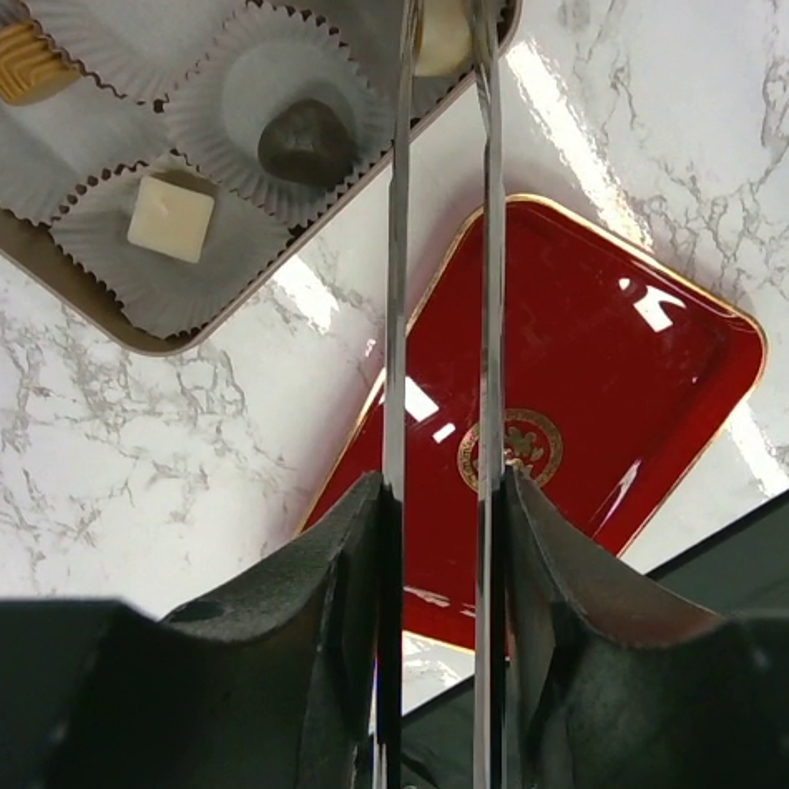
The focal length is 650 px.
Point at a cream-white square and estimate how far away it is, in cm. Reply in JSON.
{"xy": [171, 215], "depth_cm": 25.0}
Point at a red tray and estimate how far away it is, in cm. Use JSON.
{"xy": [630, 364], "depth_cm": 32.3}
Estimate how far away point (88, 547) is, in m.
0.340
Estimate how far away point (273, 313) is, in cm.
29.3
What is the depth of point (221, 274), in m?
0.259
